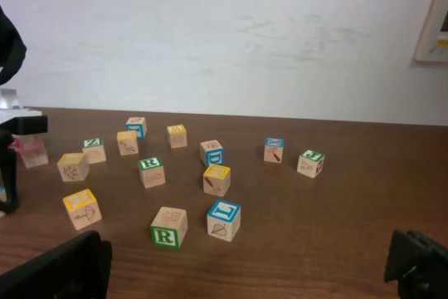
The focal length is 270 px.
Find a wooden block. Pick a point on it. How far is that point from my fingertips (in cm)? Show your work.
Where the fingertips would meet: at (234, 247), depth: about 9.5 cm
Wooden block: at (81, 204), depth: about 31.1 cm
Ahead = object depth - fingertip depth = 31.1 - 9.5 = 21.6 cm
Right of the fingertips: about -17.8 cm
Down from the fingertips: about 3.0 cm
Total distance = sqrt(ahead^2 + right^2 + down^2) = sqrt(21.6^2 + (-17.8)^2 + 3.0^2) = 28.1 cm
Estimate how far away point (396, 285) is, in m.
0.267
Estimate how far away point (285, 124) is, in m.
0.597
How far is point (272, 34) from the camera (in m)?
0.537
